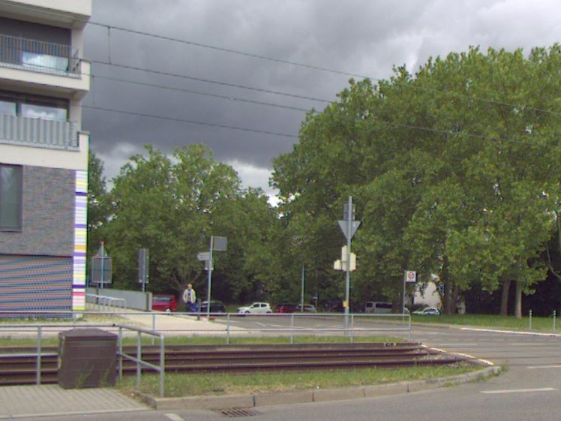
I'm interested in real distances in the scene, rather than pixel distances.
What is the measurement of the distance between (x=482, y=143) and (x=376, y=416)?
35.4m

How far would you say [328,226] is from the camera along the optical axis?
5838 centimetres

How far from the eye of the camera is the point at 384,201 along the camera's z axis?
158 feet

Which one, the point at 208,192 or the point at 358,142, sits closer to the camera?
the point at 358,142

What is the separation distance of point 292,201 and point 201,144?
1907cm

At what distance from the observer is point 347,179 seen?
5784 centimetres

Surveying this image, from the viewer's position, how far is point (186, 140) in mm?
79705

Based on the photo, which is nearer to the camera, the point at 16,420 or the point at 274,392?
the point at 16,420

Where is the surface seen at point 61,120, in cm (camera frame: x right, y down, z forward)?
(-873, -341, 3133)

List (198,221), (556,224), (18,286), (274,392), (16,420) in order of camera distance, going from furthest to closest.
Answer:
(198,221) → (556,224) → (18,286) → (274,392) → (16,420)

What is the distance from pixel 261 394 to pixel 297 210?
159 feet

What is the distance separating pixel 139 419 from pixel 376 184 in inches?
1642

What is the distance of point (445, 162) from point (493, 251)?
287 inches

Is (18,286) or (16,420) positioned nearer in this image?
(16,420)

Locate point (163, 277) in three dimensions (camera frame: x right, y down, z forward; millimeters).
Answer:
(-12483, 7022, 80815)

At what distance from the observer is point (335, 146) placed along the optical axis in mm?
56484

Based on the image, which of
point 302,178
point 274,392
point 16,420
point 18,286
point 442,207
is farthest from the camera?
point 302,178

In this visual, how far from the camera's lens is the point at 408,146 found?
52.0 metres

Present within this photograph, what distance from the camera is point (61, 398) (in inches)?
377

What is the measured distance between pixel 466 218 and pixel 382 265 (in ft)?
20.6

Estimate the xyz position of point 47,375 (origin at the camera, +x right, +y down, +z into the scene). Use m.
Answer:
(-3.95, 2.71, 12.79)

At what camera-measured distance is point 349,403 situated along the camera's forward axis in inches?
379

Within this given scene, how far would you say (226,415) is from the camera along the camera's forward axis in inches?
343
